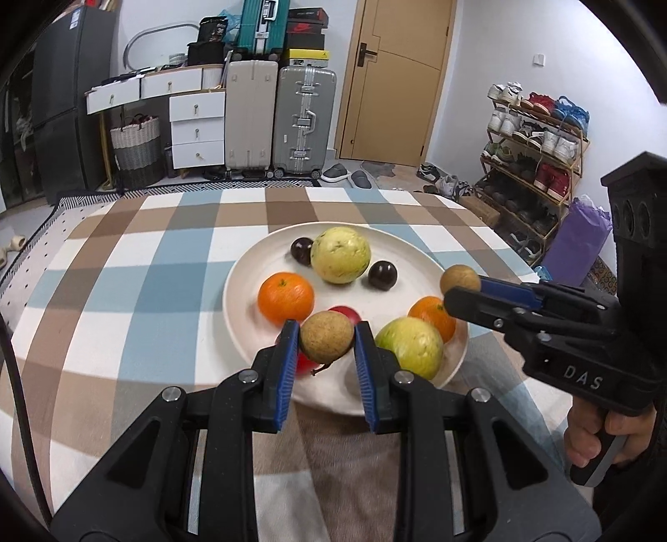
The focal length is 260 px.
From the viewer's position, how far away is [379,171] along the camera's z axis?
219.5 centimetres

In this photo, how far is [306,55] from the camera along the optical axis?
4.357ft

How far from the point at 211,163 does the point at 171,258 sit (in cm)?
159.9

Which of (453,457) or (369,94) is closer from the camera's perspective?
(453,457)

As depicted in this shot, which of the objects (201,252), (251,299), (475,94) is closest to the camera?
(251,299)

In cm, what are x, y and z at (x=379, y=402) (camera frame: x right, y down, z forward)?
(1.7, 4.4, 7.1)

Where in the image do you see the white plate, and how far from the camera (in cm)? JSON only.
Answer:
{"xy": [417, 254], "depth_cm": 25.3}

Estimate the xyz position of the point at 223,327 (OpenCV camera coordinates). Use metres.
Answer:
(-0.080, 0.051, 0.184)

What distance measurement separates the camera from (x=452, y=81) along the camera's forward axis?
2.026 metres

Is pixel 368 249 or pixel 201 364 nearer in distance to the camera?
pixel 201 364

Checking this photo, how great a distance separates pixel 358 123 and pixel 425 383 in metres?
2.564

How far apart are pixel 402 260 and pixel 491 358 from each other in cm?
13.7

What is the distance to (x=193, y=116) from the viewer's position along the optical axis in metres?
1.285

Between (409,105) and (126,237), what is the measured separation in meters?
2.743

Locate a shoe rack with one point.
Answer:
(538, 159)

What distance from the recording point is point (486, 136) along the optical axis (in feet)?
5.743

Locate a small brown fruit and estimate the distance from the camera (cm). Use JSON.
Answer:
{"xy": [326, 337], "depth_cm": 10.8}

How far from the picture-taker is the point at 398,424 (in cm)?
6.6

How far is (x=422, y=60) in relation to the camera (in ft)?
6.135

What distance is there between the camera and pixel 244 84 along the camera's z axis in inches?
49.40
